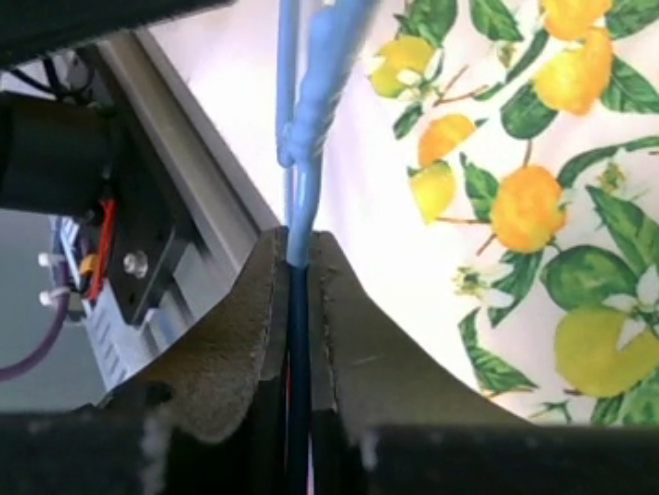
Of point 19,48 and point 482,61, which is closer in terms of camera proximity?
point 19,48

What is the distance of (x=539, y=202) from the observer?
19.2 centimetres

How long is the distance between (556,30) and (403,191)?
0.219 ft

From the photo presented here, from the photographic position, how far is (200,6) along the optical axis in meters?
0.165

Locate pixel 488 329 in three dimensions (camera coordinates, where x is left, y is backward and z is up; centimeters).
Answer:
(-4.3, -19.9, -2.2)

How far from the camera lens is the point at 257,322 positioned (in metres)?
0.097

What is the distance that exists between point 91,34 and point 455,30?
0.379ft

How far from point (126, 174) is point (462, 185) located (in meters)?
0.233

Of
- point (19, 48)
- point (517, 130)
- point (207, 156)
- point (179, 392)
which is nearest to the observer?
point (179, 392)

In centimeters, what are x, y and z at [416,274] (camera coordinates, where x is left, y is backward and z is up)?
(-2.7, -22.4, -0.8)

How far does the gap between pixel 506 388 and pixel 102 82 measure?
13.11 inches

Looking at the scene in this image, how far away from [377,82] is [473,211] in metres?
0.068

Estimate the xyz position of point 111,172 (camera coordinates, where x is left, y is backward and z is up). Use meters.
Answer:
(0.119, -0.392, 0.041)

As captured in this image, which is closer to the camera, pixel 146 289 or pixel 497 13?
pixel 497 13

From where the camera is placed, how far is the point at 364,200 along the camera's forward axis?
0.817 feet

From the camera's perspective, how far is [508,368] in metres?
0.192

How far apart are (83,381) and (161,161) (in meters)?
0.166

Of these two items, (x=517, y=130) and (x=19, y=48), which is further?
(x=517, y=130)

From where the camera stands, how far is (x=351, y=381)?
7.9 cm

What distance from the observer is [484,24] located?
0.216 metres

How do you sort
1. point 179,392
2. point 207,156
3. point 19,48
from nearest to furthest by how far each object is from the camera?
point 179,392 < point 19,48 < point 207,156

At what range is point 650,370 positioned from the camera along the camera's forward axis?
6.40 inches

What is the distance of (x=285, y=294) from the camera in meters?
0.109
